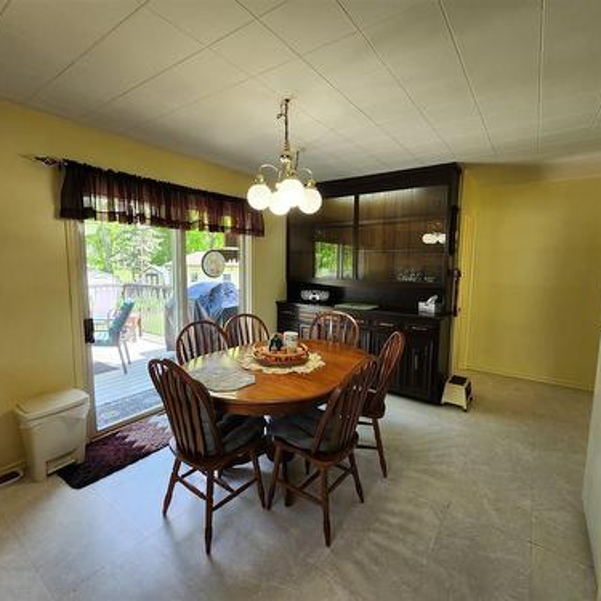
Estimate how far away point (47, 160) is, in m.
2.30
